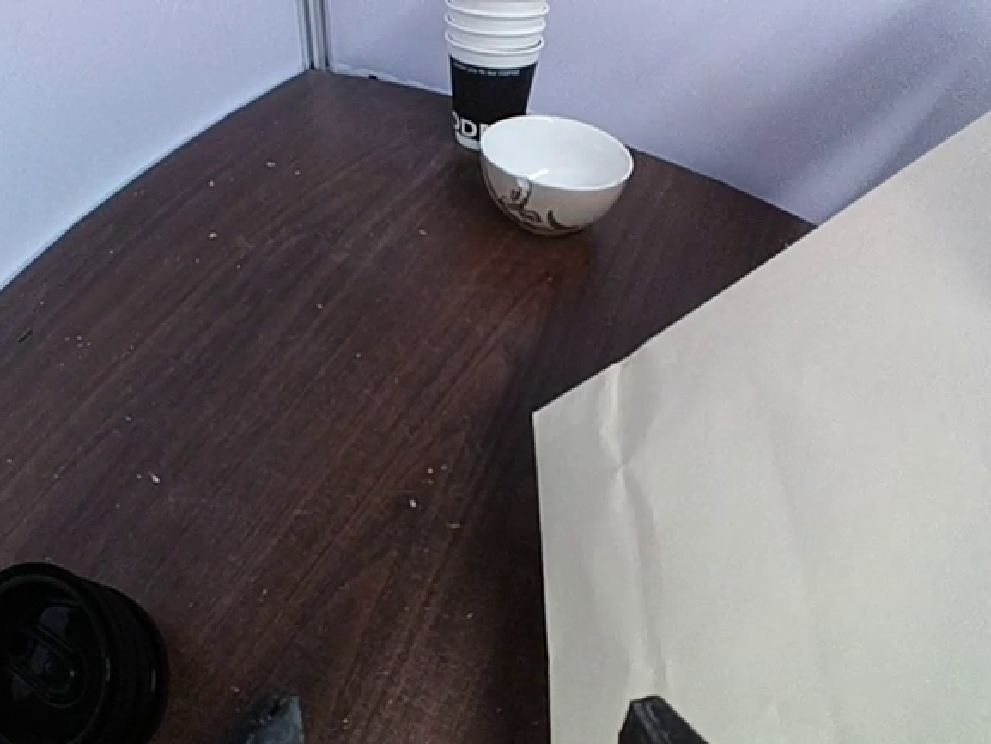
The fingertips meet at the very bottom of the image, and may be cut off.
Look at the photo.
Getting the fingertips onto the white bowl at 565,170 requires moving 8.5 cm to the right, 10.1 cm up and 42.7 cm forward.
